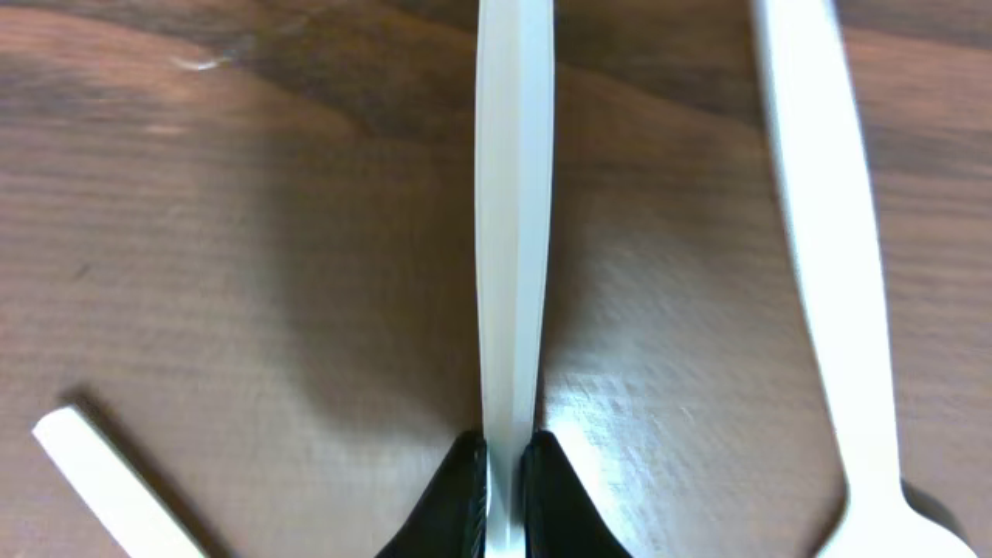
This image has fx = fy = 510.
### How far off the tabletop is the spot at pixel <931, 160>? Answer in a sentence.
It's 0.0 centimetres up.

